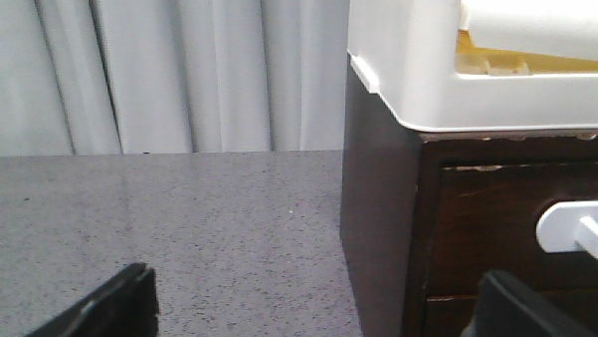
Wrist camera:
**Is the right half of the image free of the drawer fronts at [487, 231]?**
no

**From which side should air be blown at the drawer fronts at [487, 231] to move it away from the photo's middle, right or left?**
left

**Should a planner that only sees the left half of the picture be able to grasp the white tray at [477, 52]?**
no

